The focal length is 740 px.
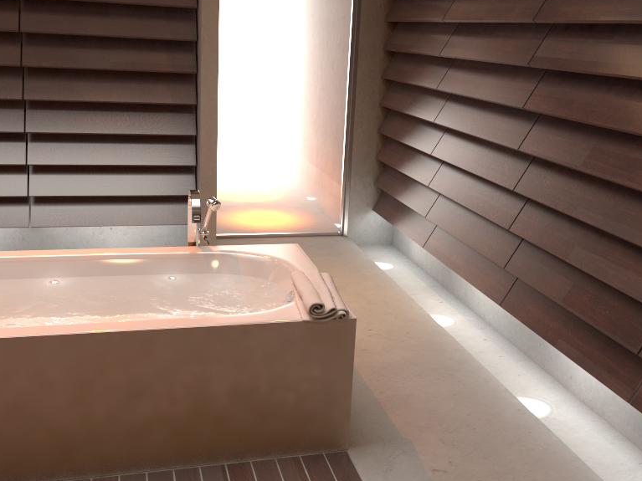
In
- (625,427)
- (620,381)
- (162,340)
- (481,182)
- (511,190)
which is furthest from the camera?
(481,182)

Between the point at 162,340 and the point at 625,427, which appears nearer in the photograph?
the point at 162,340

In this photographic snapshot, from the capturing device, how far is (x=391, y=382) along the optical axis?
3161 millimetres

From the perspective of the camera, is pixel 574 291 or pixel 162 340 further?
pixel 574 291

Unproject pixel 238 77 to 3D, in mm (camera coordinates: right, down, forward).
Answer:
(-547, -1080, 4912)

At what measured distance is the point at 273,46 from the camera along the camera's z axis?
4.91 meters

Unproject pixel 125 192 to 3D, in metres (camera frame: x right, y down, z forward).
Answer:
(-1.20, -0.29, 4.59)

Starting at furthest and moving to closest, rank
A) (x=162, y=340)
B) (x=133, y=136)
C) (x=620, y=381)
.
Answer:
1. (x=133, y=136)
2. (x=620, y=381)
3. (x=162, y=340)

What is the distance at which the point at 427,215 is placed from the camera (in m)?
4.40

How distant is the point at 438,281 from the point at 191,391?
2556 millimetres

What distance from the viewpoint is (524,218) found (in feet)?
11.1

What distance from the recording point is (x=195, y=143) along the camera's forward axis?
15.6ft

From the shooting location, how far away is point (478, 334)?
390 centimetres

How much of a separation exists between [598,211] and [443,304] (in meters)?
1.60

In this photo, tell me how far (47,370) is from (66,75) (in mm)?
2581

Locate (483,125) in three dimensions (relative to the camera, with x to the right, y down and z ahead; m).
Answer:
(0.82, -0.58, 3.73)

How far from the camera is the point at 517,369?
351cm

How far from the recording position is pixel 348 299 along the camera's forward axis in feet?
13.5

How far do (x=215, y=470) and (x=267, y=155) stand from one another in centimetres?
295

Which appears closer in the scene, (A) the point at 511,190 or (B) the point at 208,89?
(A) the point at 511,190

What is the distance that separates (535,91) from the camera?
3.27 metres

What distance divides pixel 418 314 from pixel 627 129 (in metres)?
1.65

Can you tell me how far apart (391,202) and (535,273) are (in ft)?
6.47
